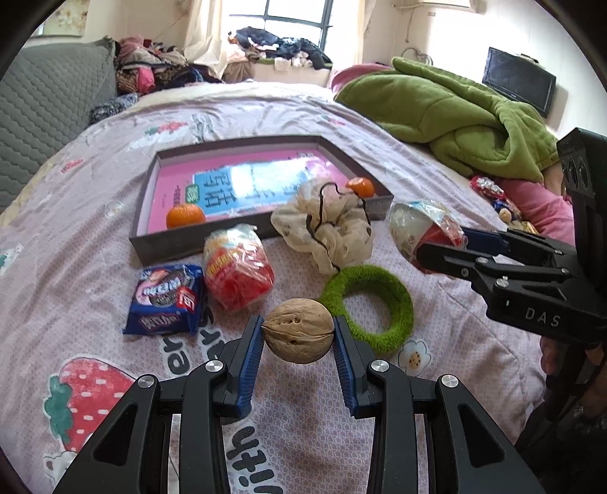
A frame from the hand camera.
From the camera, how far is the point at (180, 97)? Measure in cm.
About 85.2cm.
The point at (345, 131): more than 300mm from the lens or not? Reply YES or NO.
YES.
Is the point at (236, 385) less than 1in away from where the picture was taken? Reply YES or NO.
NO.
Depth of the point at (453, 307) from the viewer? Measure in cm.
About 19.4cm.
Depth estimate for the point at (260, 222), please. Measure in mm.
About 221mm.
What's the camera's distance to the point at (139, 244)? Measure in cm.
About 18.1cm.
